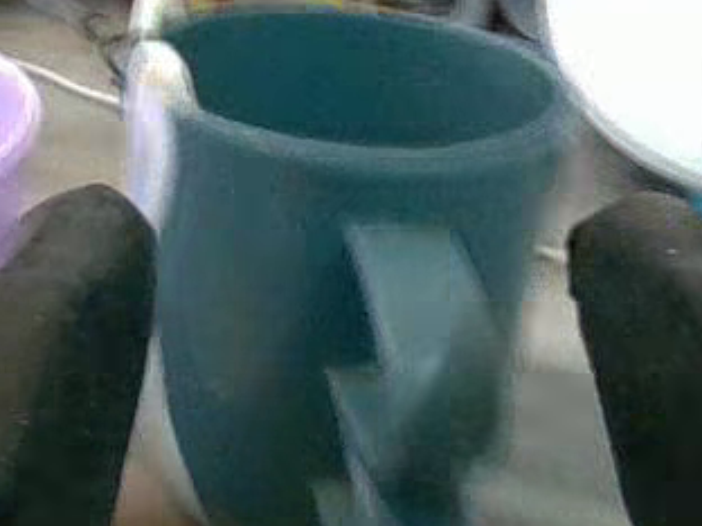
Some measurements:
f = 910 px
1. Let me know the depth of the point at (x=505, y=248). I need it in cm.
15.4
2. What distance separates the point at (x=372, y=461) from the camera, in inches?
5.2
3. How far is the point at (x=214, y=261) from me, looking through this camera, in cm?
15.0
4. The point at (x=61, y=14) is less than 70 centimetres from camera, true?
Yes.
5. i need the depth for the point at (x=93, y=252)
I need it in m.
0.082
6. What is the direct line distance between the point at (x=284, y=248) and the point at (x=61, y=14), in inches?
15.3
